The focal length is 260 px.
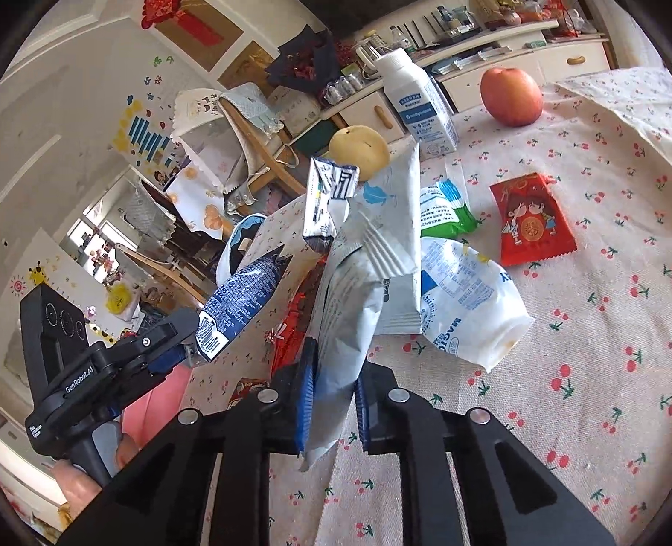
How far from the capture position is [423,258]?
0.521 feet

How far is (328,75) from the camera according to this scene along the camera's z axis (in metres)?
1.129

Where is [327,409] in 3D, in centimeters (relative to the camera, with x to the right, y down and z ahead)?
(-0.3, 5.4, 9.4)

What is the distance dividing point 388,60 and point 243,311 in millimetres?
285

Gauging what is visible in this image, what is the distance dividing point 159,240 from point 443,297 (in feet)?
5.598

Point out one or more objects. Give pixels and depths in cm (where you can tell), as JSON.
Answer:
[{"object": "green wrapper", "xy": [446, 210], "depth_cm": 19.1}, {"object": "white snack bag", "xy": [352, 296]}, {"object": "red cartoon wrapper", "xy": [530, 219], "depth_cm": 13.4}, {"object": "milk bottle", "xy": [416, 104], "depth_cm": 23.3}, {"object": "apple", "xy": [511, 96], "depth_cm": 18.5}]

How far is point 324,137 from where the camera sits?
1.410m

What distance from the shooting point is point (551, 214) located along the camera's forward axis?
0.402 feet

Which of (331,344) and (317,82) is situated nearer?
(331,344)

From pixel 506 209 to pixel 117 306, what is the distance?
3.596 m

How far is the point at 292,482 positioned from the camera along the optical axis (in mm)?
142

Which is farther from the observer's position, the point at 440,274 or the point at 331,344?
the point at 440,274

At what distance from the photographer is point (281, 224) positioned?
46.6cm

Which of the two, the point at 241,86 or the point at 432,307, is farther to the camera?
the point at 241,86

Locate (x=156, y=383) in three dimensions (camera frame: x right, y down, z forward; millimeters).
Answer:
(-163, 99, 181)

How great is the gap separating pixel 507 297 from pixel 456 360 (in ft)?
0.155

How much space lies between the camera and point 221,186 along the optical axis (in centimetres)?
126.0

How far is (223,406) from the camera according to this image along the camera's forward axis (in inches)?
9.60
